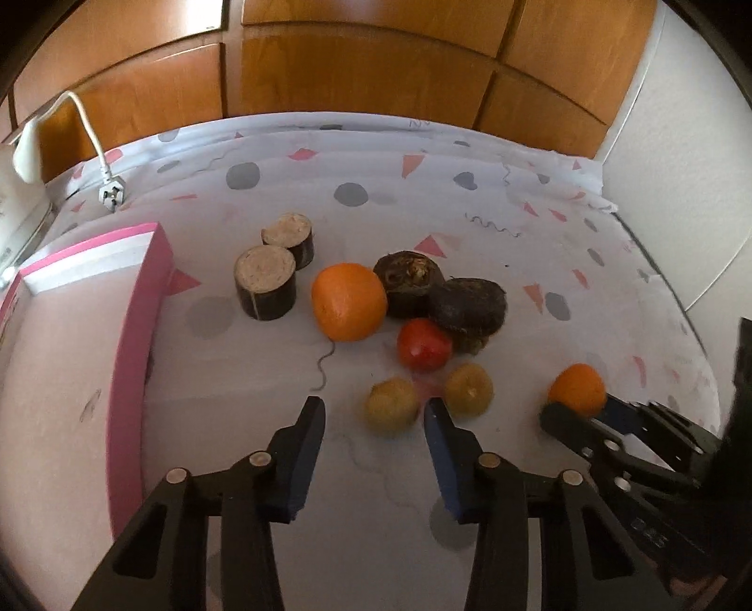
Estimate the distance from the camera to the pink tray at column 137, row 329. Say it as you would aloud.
eleven centimetres

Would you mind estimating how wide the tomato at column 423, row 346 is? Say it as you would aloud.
three centimetres

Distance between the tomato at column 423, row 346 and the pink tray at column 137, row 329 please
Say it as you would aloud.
fifteen centimetres

